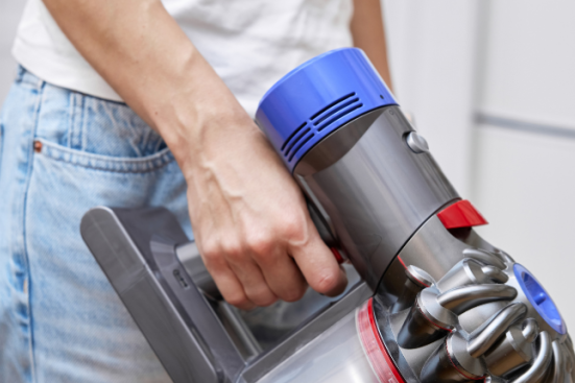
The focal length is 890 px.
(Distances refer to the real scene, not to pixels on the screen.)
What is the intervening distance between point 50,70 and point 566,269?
3.31 ft

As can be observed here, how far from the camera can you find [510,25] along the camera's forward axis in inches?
61.2

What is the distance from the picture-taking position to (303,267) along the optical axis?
0.54 meters

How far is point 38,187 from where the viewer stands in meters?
0.63

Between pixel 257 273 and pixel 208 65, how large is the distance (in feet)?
0.45

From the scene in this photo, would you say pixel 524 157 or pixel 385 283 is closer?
pixel 385 283

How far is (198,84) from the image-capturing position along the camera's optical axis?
0.56 metres

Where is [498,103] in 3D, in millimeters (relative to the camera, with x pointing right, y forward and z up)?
(376, 1604, 156)

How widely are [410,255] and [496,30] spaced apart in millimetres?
1170

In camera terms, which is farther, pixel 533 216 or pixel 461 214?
pixel 533 216

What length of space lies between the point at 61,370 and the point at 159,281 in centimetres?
11

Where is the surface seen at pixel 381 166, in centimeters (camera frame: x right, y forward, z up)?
(6, 53, 1)

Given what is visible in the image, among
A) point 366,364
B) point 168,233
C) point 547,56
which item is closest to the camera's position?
point 366,364

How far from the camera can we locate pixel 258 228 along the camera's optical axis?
535mm

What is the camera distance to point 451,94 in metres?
1.64

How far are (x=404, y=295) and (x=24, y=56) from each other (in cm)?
34

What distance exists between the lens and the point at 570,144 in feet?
4.52

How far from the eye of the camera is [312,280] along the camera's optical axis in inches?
21.3

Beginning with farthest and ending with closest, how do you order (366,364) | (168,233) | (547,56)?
1. (547,56)
2. (168,233)
3. (366,364)

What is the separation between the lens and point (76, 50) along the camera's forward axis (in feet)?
2.04

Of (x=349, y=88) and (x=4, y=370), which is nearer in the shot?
(x=349, y=88)

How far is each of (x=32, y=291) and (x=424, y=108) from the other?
1123mm

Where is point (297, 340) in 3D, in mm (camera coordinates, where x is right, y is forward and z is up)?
(7, 566, -95)
